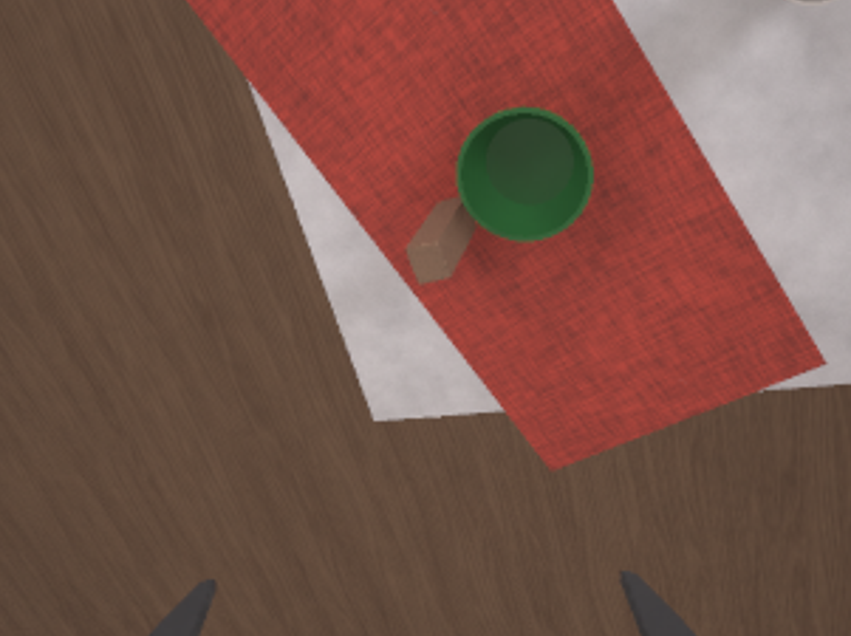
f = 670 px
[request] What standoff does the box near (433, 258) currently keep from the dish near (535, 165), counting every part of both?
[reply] 0.8 cm.
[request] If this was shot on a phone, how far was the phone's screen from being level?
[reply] 33°.
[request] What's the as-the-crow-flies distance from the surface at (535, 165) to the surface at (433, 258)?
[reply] 10.5 cm.
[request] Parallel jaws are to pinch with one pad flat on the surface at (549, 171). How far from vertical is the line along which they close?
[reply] 0°.
